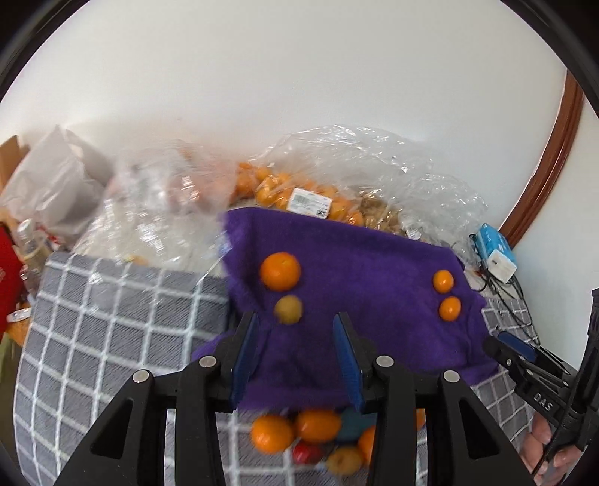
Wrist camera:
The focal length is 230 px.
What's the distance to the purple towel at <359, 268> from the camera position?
28.5 cm

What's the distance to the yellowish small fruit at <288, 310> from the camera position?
20.2 cm

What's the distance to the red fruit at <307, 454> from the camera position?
12.5 cm

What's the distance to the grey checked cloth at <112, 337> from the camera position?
15.4 cm

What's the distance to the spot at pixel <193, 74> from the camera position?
25.4 cm

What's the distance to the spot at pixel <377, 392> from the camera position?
6.3 cm

